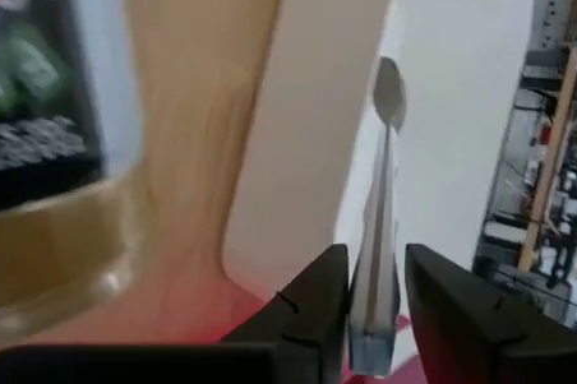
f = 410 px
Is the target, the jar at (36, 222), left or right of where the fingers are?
Left, I think.
